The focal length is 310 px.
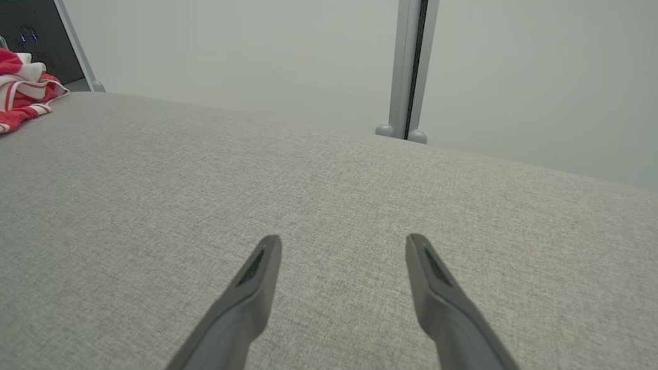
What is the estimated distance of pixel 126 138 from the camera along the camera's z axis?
0.321 meters

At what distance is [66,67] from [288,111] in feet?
6.636

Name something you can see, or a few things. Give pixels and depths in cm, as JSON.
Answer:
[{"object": "metal post", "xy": [415, 47], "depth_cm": 59.8}]

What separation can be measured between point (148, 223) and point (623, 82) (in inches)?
25.93

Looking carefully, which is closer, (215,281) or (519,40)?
(215,281)

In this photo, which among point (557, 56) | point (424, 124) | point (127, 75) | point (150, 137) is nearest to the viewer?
point (150, 137)

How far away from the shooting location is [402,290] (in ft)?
0.503

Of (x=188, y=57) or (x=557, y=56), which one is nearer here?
(x=557, y=56)

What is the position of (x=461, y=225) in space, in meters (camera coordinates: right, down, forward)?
(0.087, 0.026, 0.198)

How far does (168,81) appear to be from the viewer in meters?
0.912

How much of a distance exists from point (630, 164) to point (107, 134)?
775mm

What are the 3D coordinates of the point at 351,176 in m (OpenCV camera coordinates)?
(0.018, -0.006, 0.251)

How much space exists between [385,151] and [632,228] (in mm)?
194

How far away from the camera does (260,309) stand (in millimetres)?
79

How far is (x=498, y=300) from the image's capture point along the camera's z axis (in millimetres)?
148

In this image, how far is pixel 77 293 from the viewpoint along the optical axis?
0.155m

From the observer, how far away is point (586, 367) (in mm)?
119

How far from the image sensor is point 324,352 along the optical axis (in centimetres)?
12.6
